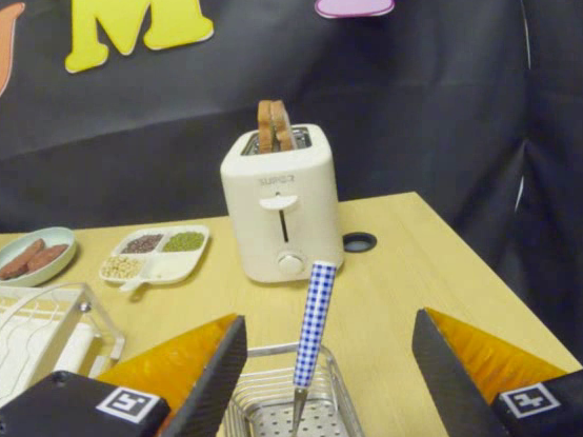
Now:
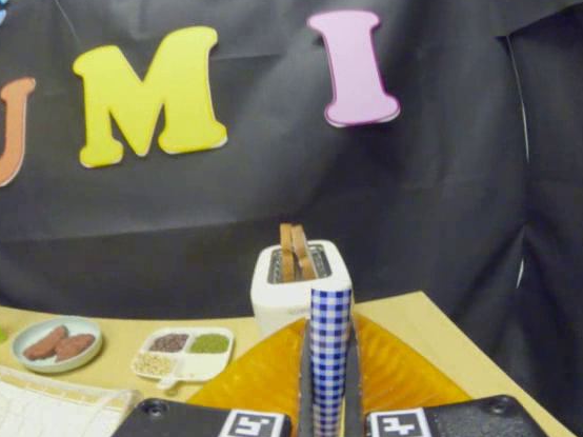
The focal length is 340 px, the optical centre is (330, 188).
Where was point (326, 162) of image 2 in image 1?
[316, 52]
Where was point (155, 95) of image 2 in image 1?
out of view
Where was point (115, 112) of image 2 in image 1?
[101, 17]
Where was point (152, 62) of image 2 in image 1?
out of view
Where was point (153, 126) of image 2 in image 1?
[138, 26]
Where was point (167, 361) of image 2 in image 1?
[137, 263]
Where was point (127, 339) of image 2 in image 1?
[101, 245]
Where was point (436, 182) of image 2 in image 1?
[431, 82]
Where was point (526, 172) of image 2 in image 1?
[527, 83]
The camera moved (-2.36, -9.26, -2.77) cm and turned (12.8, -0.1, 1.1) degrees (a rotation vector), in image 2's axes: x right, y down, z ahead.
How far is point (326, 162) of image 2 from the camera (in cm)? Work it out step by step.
In image 1: (316, 52)
Lens distortion: too large to triangulate
Depth by eye ~ 69.7 cm
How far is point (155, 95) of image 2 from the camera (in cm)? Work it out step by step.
In image 1: out of view, so can't triangulate
Depth by eye ~ 62.5 cm
